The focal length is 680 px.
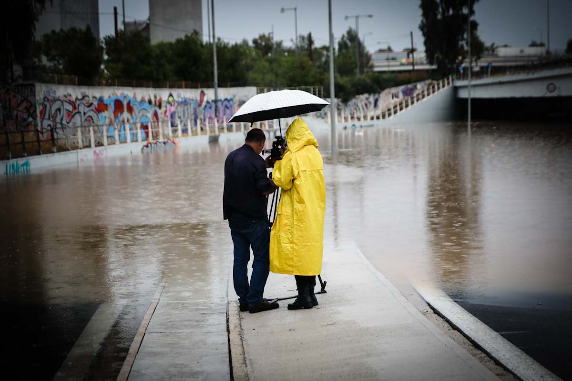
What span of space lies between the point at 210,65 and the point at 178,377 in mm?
56329

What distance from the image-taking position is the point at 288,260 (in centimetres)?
584

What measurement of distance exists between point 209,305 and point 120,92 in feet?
112

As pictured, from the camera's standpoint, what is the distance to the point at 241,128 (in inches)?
1885

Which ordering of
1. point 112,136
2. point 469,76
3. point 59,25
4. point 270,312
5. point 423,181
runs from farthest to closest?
point 59,25
point 469,76
point 112,136
point 423,181
point 270,312

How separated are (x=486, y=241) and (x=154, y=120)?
3664 cm

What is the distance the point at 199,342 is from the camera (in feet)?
18.1

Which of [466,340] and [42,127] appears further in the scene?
[42,127]

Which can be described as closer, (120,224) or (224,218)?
(224,218)

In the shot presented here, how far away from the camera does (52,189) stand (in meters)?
17.6

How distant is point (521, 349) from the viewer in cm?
521

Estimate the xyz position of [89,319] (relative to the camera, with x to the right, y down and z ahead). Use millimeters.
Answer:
(-1874, 1233, 6445)

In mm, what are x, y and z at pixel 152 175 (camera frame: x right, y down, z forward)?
(-4111, -447, 20797)

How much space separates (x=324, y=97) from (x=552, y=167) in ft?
192

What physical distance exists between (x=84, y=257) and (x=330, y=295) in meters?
4.22

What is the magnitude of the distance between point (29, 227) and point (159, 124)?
3013 centimetres

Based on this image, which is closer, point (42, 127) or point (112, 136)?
point (42, 127)

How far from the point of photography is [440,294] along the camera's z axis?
22.9ft

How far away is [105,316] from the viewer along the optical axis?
257 inches

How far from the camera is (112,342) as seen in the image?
5758 millimetres

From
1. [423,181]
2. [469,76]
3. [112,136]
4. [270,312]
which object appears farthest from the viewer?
[469,76]

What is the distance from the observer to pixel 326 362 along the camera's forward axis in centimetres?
477

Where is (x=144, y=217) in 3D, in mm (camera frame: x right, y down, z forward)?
(-2652, 504, 12648)
